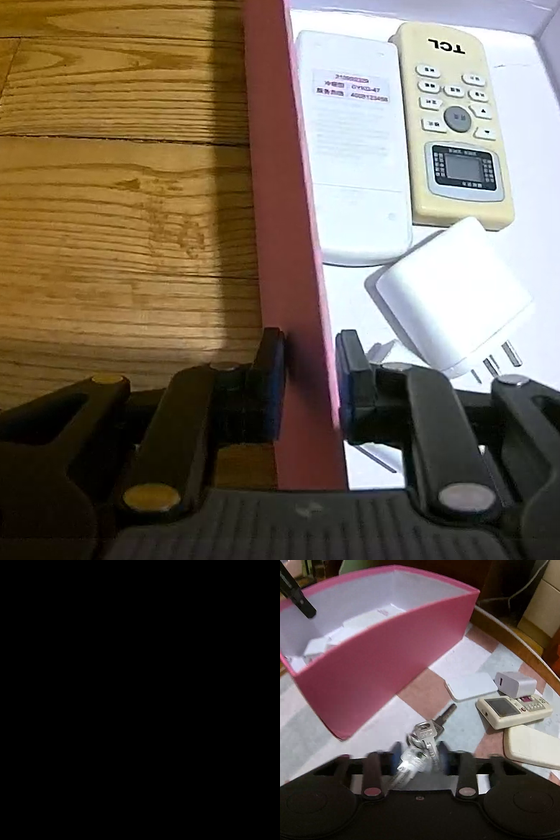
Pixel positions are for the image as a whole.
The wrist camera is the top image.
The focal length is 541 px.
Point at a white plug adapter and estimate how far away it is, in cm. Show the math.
Position in the image: (450, 306)
Edge pixels: (399, 337), (504, 263)
Apparent size = √((504 − 399)² + (337 − 263)²) = 128 px
Actual size ≈ 5.5 cm
Distance from the camera = focal length × actual size ÷ apparent size = 541 × 5.5 ÷ 128 = 23.2 cm
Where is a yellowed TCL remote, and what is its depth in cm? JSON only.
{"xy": [457, 126], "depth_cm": 26.3}
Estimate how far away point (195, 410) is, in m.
0.08
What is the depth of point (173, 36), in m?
0.28
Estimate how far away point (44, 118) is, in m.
0.25
